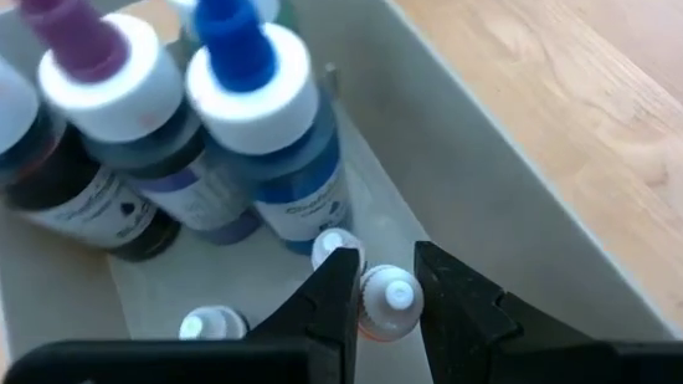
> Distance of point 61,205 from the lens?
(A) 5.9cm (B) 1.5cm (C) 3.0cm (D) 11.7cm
(D)
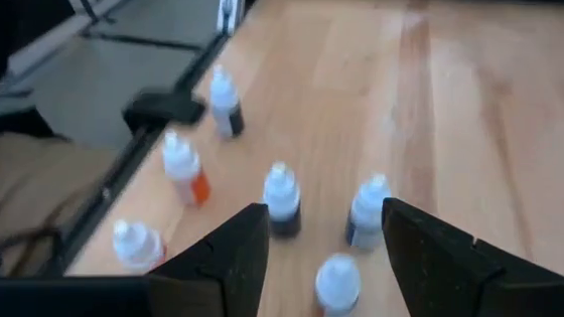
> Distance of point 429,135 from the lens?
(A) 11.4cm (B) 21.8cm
(B)
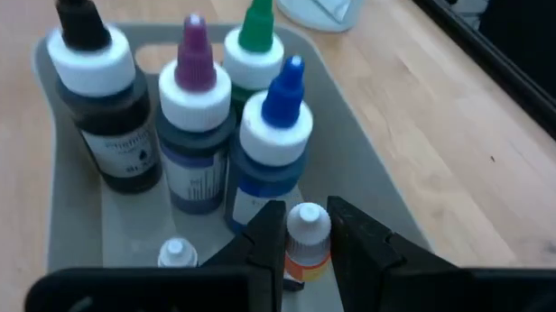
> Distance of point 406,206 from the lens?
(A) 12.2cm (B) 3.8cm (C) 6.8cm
(A)
